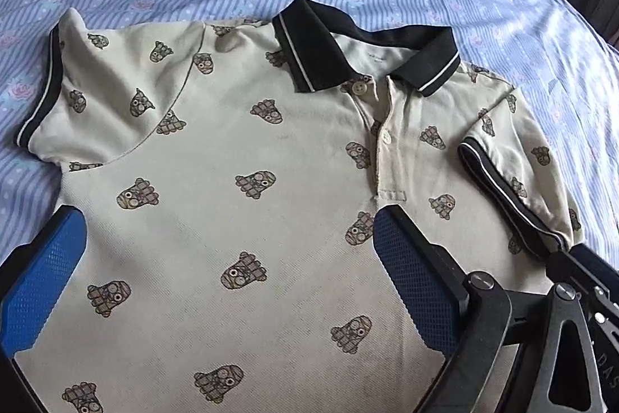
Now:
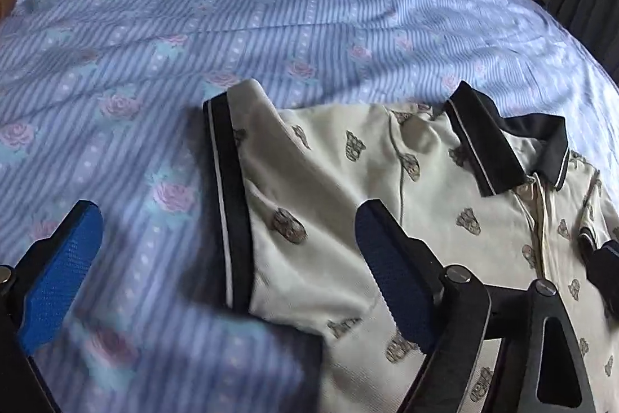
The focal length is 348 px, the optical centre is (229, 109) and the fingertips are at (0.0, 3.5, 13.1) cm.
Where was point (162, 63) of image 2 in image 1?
[46, 14]
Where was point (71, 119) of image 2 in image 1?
out of view
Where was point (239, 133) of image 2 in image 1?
[61, 44]
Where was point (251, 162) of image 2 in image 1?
[66, 63]
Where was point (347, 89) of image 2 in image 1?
[169, 12]
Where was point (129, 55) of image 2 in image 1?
[23, 11]
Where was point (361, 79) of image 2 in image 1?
[187, 4]
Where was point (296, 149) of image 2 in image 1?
[87, 49]
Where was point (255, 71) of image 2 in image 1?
[106, 10]
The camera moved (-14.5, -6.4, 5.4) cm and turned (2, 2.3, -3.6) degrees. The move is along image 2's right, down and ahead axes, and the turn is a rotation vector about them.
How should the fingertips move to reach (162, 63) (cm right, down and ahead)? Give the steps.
Match in image 1: (46, 14)
Lens distortion: too large to triangulate
Depth by eye ≈ 24.5 cm
Right of the camera = (x − centre x) × depth ÷ focal length = (162 − 229) × 24.5 ÷ 348 = -4.7 cm
Down from the camera = (y − centre y) × depth ÷ focal length = (63 − 109) × 24.5 ÷ 348 = -3.2 cm
Offset = (right, down, depth) − fingertips = (-4.7, -3.2, 24.5) − (0.0, 3.5, 13.1) = (-4.7, -6.7, 11.4) cm
Between the fingers? no
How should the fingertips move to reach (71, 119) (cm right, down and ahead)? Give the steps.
Match in image 1: out of view, so can't triangulate
Depth by eye ≈ 20.0 cm
Right of the camera ≈ -9.8 cm
Down from the camera ≈ 0.6 cm
Offset = (right, down, depth) − fingertips = (-9.8, 0.6, 20.0) − (0.0, 3.5, 13.1) = (-9.8, -2.9, 6.9) cm
Between the fingers? no
